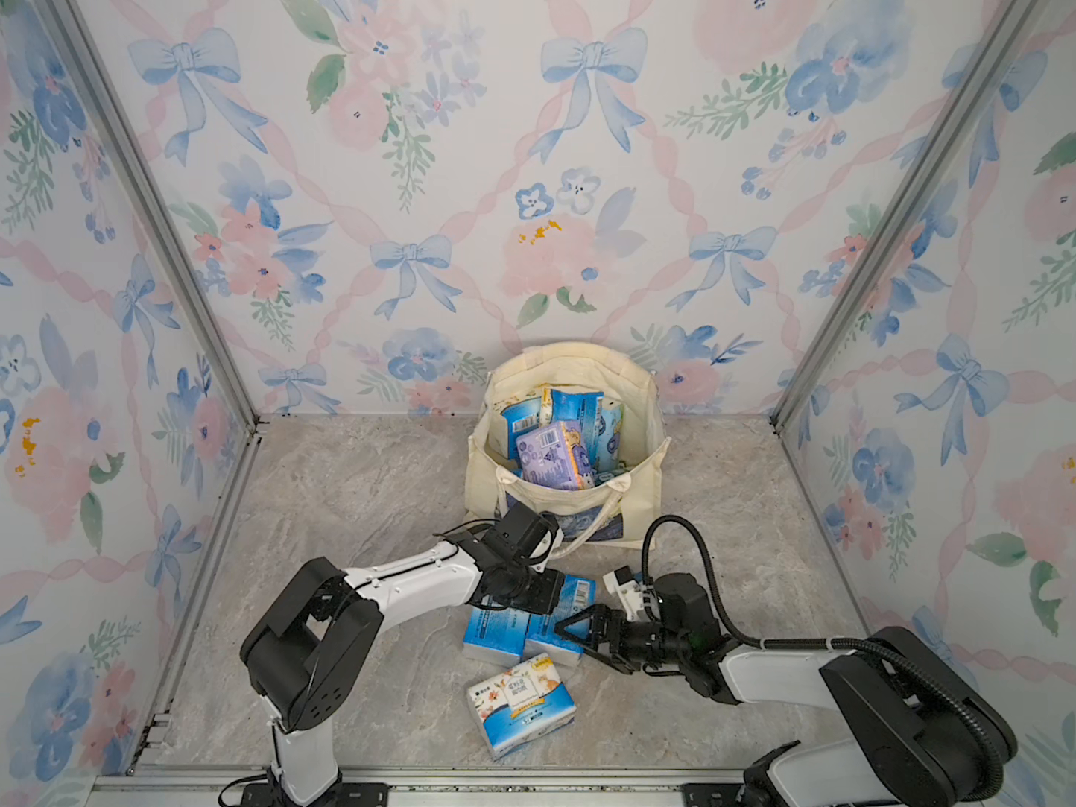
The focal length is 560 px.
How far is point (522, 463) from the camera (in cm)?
90.5
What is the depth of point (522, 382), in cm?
97.3
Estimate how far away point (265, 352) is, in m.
1.144
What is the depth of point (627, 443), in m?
1.041
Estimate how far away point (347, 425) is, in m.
1.226
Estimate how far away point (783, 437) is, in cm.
126.9
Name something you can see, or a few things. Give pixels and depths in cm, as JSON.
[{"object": "blue tissue pack barcode", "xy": [566, 407], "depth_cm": 90.4}, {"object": "floral blue tissue pack upright", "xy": [609, 414], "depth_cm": 96.3}, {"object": "blue tissue pack near bag", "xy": [522, 417], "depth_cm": 95.5}]
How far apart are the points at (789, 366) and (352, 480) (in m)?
0.942
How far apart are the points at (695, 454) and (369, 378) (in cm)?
71.2
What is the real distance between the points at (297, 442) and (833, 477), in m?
1.099
